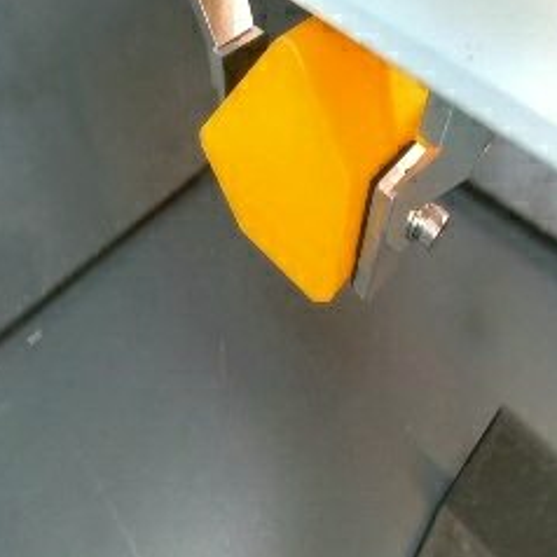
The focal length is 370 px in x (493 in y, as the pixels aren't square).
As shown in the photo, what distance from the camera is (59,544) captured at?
6.23 inches

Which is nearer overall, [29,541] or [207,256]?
[29,541]

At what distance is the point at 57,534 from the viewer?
160 millimetres

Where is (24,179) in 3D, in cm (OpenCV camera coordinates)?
(-14.1, -4.1, 20.1)

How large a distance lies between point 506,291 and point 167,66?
238 mm

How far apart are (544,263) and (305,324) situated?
6.03 inches

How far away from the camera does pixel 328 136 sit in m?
0.104

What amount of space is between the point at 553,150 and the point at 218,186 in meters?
0.220

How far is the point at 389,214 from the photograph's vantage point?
0.109m

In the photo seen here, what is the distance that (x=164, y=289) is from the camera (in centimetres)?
21.9

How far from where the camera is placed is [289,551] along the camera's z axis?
0.156m

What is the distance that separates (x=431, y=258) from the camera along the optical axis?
0.748 feet

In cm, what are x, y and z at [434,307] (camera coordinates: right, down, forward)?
(9.0, 1.3, 21.2)

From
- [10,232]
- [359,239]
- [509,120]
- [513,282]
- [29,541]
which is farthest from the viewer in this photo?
[513,282]

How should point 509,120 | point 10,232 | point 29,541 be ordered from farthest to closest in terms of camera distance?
1. point 10,232
2. point 29,541
3. point 509,120

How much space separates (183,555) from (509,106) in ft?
0.545

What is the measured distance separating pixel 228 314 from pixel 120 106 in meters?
0.119

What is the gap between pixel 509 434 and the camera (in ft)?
0.469

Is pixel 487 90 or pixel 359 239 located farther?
pixel 359 239

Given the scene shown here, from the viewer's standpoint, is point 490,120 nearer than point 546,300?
Yes

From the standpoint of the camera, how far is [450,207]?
248mm

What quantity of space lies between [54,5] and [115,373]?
0.160 m

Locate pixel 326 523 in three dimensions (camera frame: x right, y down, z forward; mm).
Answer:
(21, 81, 161)
